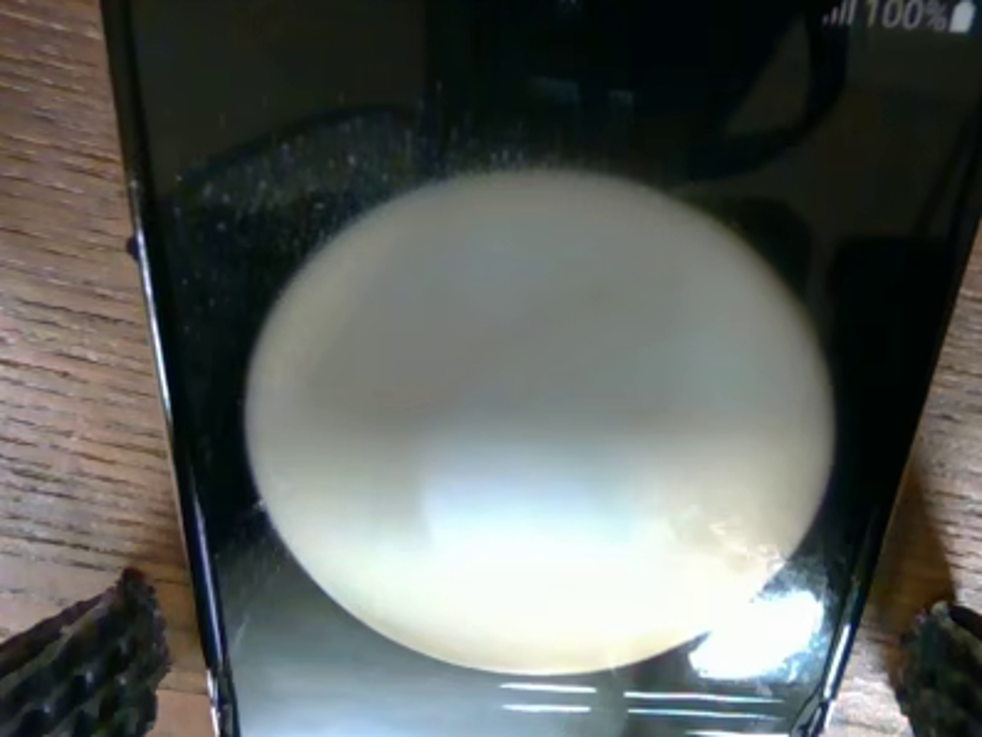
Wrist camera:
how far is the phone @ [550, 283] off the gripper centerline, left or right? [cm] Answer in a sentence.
I need to move sideways to line up with the phone @ [550, 283], and the move is 0.1 cm to the right.
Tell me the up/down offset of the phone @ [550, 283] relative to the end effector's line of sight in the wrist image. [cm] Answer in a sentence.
In the end effector frame, the vertical misalignment between the approach axis and the phone @ [550, 283] is 4.7 cm up.
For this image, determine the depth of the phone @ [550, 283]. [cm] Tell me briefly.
Measured from the camera, the phone @ [550, 283] is 7.0 cm away.
